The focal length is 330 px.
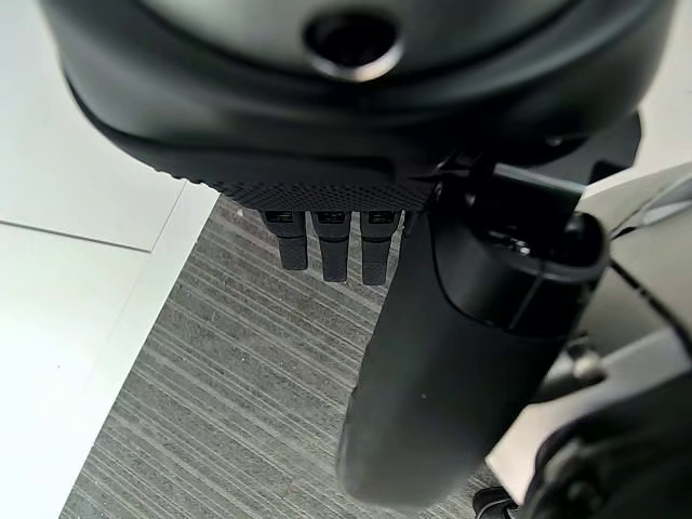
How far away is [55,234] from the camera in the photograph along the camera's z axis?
1.373 feet

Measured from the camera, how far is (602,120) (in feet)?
0.168

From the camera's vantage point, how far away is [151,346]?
0.642 m

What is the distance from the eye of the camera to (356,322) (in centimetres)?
58.4

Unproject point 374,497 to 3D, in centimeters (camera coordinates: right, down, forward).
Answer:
(0.4, 7.1, 10.2)

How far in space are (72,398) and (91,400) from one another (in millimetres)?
44

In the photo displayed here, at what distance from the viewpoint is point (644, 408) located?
8.0 cm

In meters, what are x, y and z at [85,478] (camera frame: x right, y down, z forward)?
(-0.553, 0.414, 0.643)

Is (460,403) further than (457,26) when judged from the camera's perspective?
Yes

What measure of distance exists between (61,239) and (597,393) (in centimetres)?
57.8

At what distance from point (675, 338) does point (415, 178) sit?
0.285 feet

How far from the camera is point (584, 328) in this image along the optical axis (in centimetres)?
10.3

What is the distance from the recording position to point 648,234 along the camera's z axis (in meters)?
0.128

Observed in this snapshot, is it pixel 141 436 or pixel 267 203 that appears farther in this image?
pixel 141 436

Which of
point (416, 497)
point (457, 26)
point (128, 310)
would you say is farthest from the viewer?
point (128, 310)

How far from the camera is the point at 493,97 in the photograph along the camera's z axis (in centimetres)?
4.8

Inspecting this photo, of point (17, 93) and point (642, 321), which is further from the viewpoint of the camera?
point (17, 93)

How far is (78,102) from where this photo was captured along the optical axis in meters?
0.055

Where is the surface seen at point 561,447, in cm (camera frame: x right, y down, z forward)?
(5.6, 5.0, 9.2)

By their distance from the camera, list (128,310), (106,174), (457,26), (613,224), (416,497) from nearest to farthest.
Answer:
1. (457,26)
2. (416,497)
3. (613,224)
4. (106,174)
5. (128,310)

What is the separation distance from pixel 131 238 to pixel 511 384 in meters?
0.620

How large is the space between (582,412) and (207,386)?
0.659 m

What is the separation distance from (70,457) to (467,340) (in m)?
0.948
